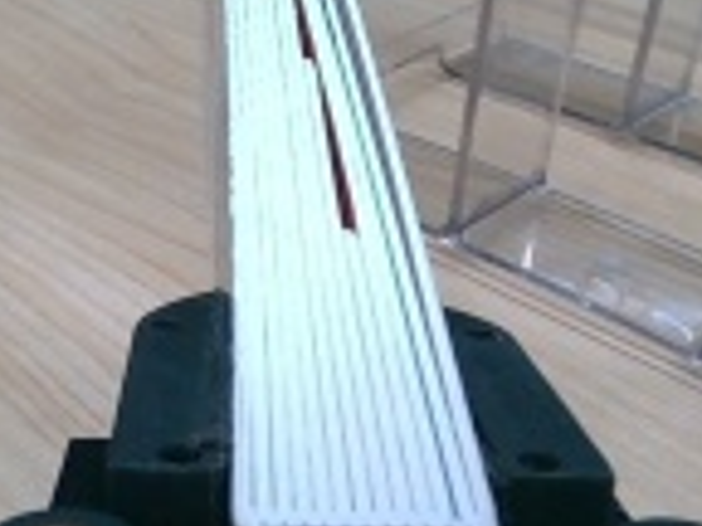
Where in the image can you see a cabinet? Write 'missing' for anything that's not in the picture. missing
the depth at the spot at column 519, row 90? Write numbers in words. Thirty-one centimetres.
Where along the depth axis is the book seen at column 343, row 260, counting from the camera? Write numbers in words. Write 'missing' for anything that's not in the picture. Nine centimetres.
